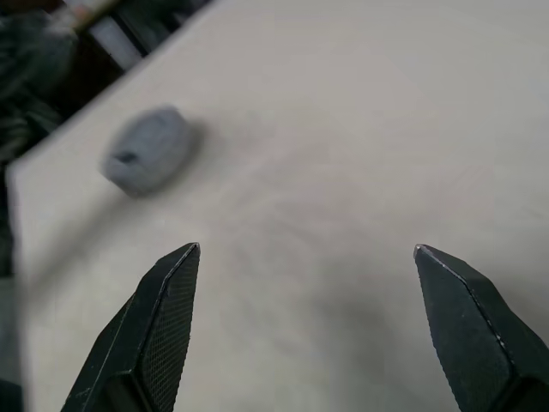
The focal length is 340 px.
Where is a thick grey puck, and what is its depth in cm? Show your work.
Position in the image: (148, 150)
Edge pixels: (115, 183), (184, 119)
Size in pixels = √((184 - 115)² + (183 - 119)²) = 94 px
Actual size ≈ 8.5 cm
Depth = focal length · actual size / size in pixels = 340 · 8.5 / 94 = 30.7 cm
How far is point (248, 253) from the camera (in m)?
0.195
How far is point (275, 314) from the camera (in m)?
0.160
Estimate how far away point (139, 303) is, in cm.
7.2
